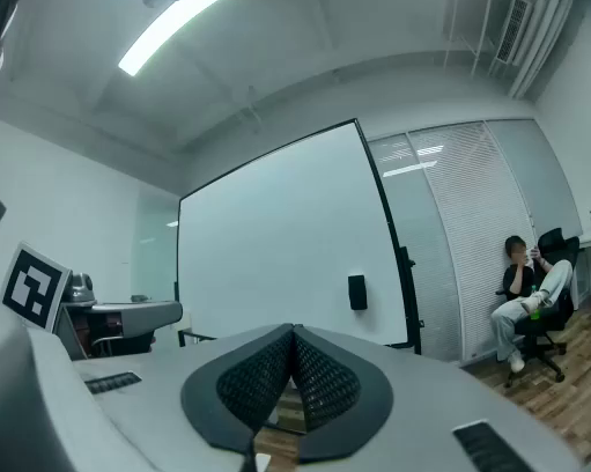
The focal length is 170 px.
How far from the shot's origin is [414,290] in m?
0.469

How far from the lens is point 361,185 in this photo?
0.601 m

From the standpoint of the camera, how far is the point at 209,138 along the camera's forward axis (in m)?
2.440

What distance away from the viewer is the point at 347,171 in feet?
2.068

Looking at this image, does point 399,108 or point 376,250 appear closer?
point 376,250

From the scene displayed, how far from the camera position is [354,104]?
5.887 ft

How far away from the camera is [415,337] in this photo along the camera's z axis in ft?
1.433

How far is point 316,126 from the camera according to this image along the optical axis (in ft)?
6.248

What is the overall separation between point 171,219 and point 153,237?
0.378 meters

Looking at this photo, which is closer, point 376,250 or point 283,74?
point 376,250

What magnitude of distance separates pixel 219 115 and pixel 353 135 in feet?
7.867

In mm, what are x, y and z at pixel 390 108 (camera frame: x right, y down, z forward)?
(1123, -1512, 1641)

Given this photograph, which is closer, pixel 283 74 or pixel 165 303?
pixel 165 303

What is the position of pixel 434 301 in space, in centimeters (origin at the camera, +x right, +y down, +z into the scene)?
(121.5, 57.8, 124.7)

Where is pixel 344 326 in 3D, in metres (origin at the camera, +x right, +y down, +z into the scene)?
(0.164, 0.309, 0.545)

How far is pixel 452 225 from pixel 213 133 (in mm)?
3316

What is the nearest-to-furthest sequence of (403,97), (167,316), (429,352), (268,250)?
(167,316), (268,250), (429,352), (403,97)

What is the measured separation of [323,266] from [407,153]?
172.7 centimetres

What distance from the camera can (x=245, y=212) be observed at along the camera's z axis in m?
0.798

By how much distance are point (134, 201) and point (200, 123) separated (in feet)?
4.807

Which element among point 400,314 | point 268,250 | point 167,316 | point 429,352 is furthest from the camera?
point 429,352

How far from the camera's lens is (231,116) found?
2.196 metres

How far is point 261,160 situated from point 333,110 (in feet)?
5.607
